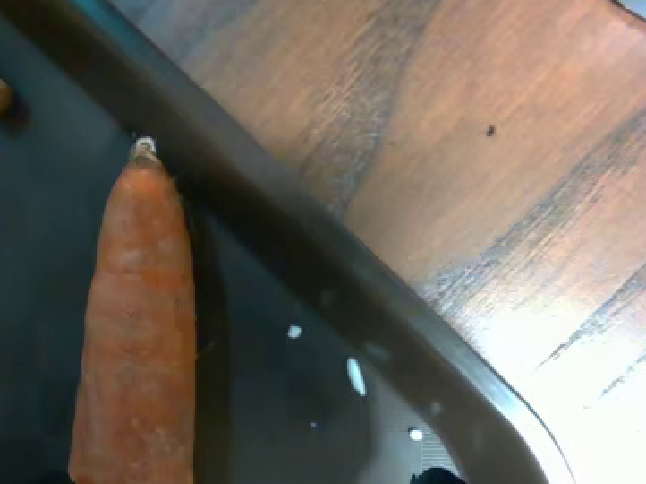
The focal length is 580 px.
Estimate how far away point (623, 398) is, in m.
0.108
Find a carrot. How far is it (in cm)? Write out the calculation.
Pixel: (131, 454)
Opposite edges: (82, 378), (194, 380)
Size in pixels = √((194 − 82)² + (380 − 378)²) = 112 px
True size ≈ 1.9 cm
Distance from the camera = focal length × true size ÷ size in pixels = 580 × 1.9 ÷ 112 = 9.8 cm
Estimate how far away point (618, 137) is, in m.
0.103
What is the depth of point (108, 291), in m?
0.096
